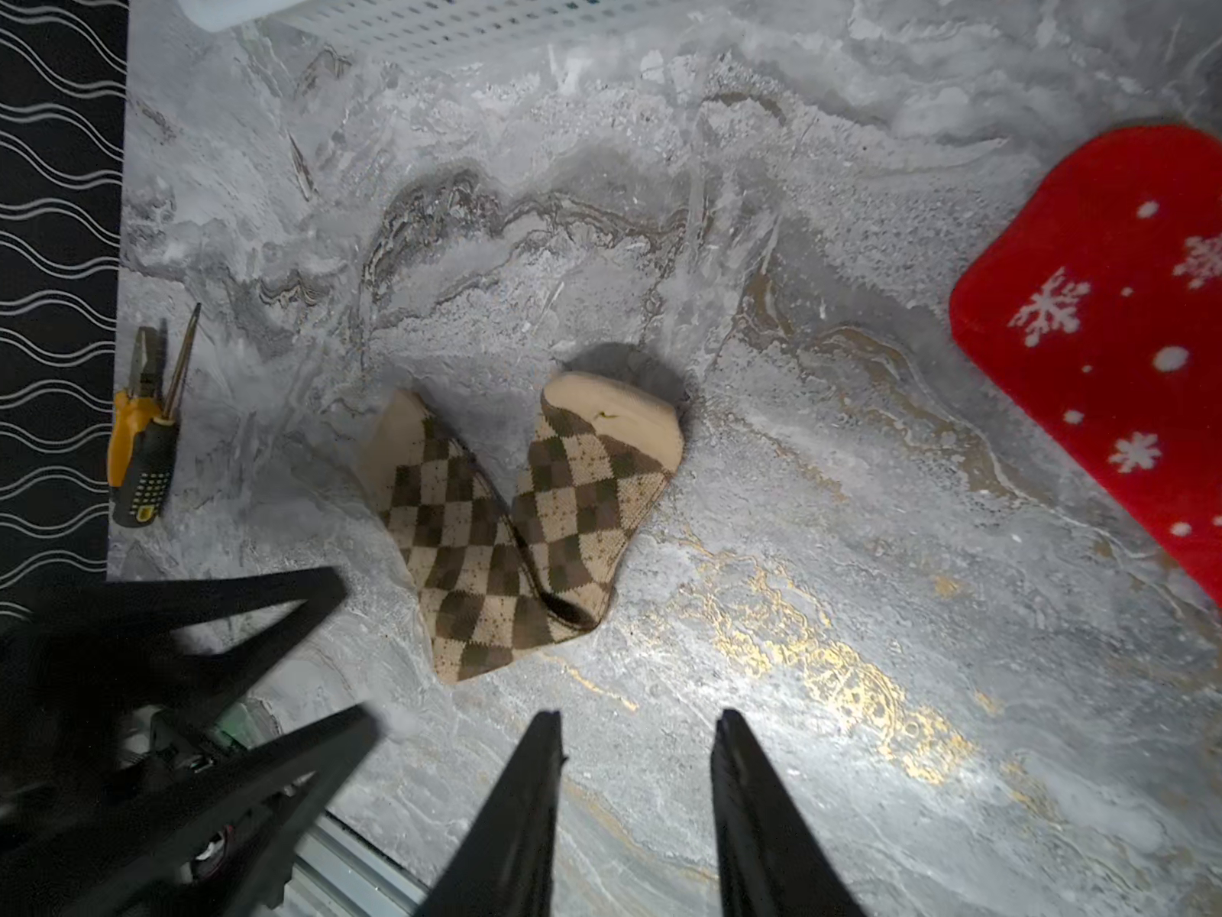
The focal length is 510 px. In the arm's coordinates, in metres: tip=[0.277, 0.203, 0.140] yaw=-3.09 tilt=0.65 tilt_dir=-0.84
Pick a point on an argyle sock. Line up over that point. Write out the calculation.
Argyle sock: pixel (609, 441)
Spot straight below the gripper: (784, 591)
Error right in the picture: about -0.080 m
Error up in the picture: about 0.059 m
Picture right, in the arm's axes = (cos(yaw), sin(yaw)) = (cos(-3.09), sin(-3.09)) = (-0.999, -0.052)
Picture up, in the arm's axes = (-sin(yaw), cos(yaw)) = (0.052, -0.999)
Move = error right * picture right + error up * picture up = -0.080 * (-0.999, -0.052) + 0.059 * (0.052, -0.999) = (0.083, -0.055) m
New position = tip + move = (0.277, 0.203) + (0.083, -0.055) = (0.360, 0.148) m
Distance to move = sqrt(0.083^2 + (-0.055)^2) = 0.100 m
Lined up to begin with (within 0.02 m)? 0.100 >= 0.02, so no
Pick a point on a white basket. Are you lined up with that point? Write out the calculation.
White basket: pixel (421, 33)
Spot straight below the gripper: (784, 591)
Error right in the picture: about -0.175 m
Error up in the picture: about 0.256 m
Picture right, in the arm's axes = (cos(yaw), sin(yaw)) = (cos(-3.09), sin(-3.09)) = (-0.999, -0.052)
Picture up, in the arm's axes = (-sin(yaw), cos(yaw)) = (0.052, -0.999)
Move = error right * picture right + error up * picture up = -0.175 * (-0.999, -0.052) + 0.256 * (0.052, -0.999) = (0.188, -0.247) m
New position = tip + move = (0.277, 0.203) + (0.188, -0.247) = (0.465, -0.044) m
Distance to move = sqrt(0.188^2 + (-0.247)^2) = 0.310 m
Lined up (within 0.02 m)? 0.310 >= 0.02, so no
